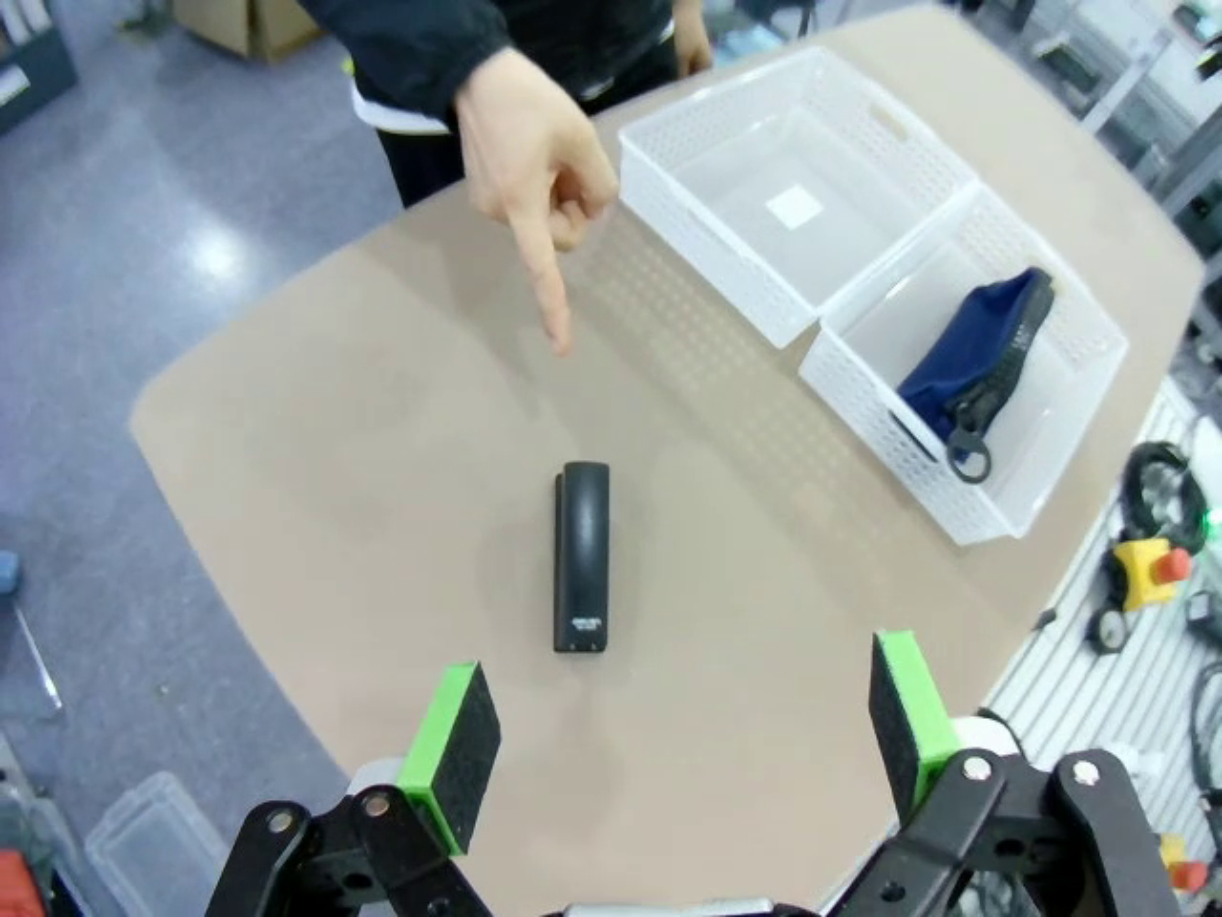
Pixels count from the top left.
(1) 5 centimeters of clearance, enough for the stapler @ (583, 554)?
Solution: yes
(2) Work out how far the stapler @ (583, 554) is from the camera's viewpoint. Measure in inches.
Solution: Along the camera's viewing axis, the stapler @ (583, 554) is 16.0 inches out.
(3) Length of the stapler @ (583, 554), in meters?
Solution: The estimated length of the stapler @ (583, 554) is 0.115 meters.
